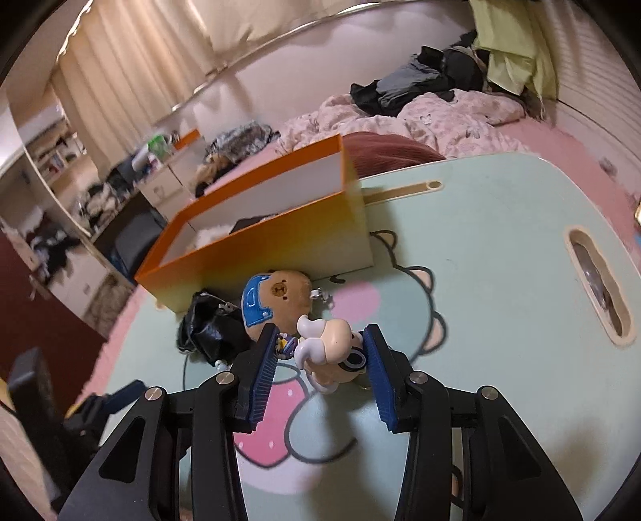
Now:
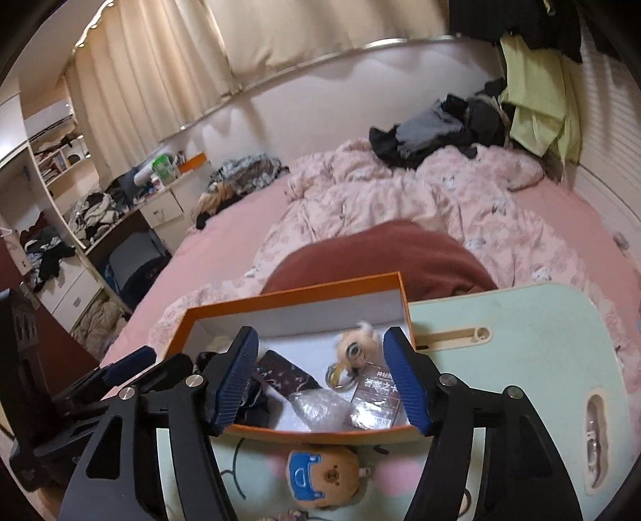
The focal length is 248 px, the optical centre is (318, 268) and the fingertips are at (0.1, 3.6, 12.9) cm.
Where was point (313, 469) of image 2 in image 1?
[262, 286]
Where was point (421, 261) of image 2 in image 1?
[376, 148]
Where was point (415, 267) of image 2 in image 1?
[371, 152]
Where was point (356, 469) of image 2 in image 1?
[307, 289]
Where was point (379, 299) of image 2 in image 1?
[325, 163]
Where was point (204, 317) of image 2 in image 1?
[193, 216]
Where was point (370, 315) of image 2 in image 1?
[323, 181]
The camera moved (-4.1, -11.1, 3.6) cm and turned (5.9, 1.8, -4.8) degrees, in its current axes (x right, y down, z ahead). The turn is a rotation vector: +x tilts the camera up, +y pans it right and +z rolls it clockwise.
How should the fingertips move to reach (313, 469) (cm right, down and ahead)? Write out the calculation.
In image 1: (262, 286)
Lens distortion: too large to triangulate
Estimated depth ≈ 12.6 cm
Right of the camera ≈ -0.3 cm
Down from the camera ≈ 13.6 cm
Offset = (right, down, depth) - fingertips = (-0.3, 13.6, 12.6) - (0.1, 3.6, 12.9) = (-0.4, 10.0, -0.3) cm
Between the fingers? no
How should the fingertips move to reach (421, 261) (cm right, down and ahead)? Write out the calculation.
In image 1: (376, 148)
Lens distortion: too large to triangulate
Estimated depth ≈ 26.9 cm
Right of the camera ≈ 11.9 cm
Down from the camera ≈ -0.9 cm
Offset = (right, down, depth) - fingertips = (11.9, -0.9, 26.9) - (0.1, 3.6, 12.9) = (11.8, -4.5, 14.0) cm
Between the fingers? no
